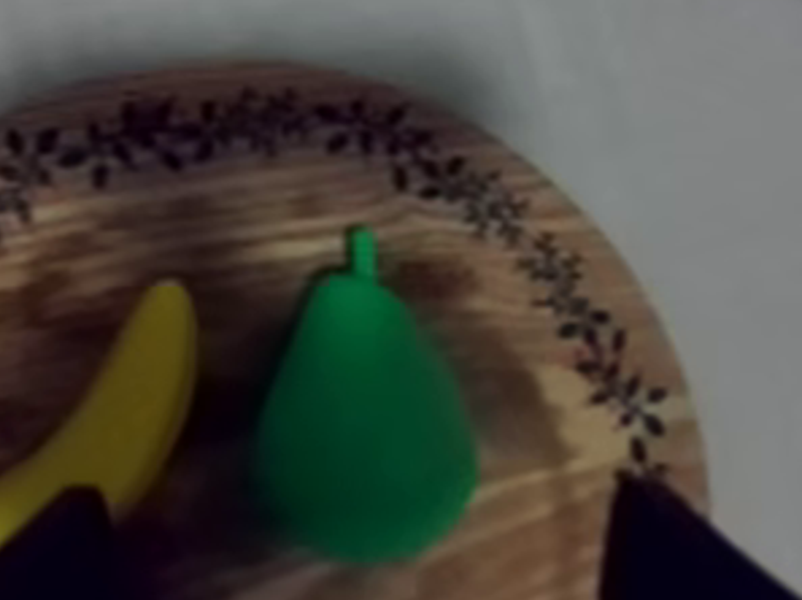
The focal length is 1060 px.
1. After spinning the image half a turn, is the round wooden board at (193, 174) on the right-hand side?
Yes
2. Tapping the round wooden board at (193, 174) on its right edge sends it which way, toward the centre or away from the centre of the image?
Away from the centre
